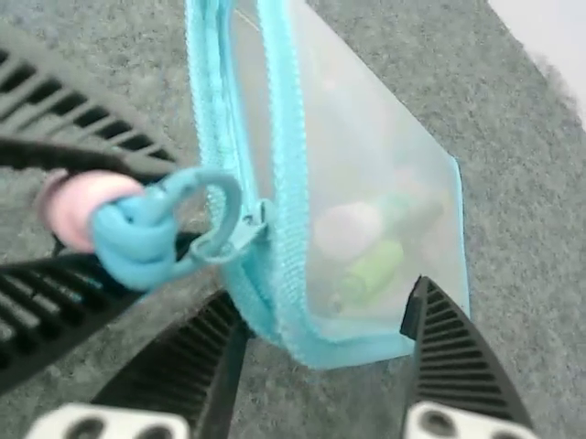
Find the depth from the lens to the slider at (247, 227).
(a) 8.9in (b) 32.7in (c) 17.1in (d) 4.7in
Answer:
d
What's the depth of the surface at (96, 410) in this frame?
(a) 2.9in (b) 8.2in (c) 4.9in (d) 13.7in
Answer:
a
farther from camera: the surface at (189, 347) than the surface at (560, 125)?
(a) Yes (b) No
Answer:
b
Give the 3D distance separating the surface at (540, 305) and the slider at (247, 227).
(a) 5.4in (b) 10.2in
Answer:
b
